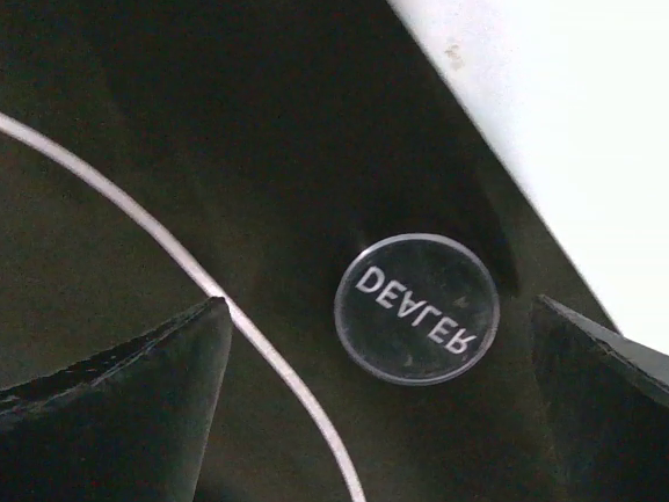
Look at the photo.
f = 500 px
**The spot at (55, 201) to the spot at (157, 177), how far? In meters, please. Format: JSON**
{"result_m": 0.034}

**The spot at (597, 426) to the spot at (500, 264), how far? In meters, please. Format: JSON**
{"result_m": 0.063}

**The spot at (443, 291) to the spot at (495, 279), how far? In meters, please. Format: JSON**
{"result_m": 0.017}

